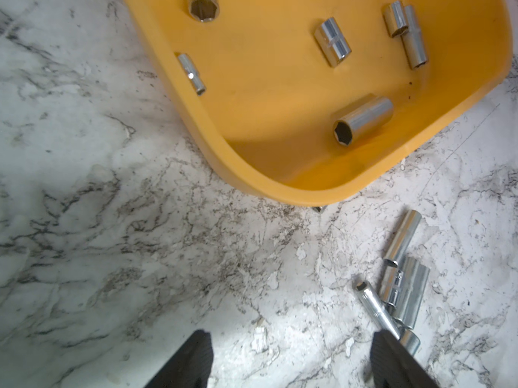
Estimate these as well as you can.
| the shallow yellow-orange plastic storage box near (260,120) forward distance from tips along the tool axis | 0.10m |
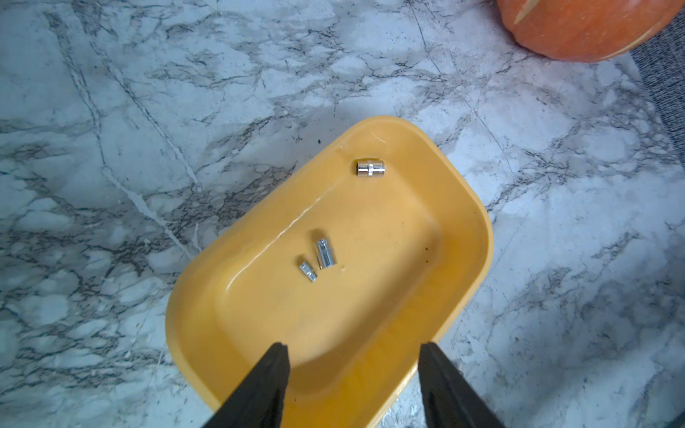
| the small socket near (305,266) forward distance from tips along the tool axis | 0.12m |
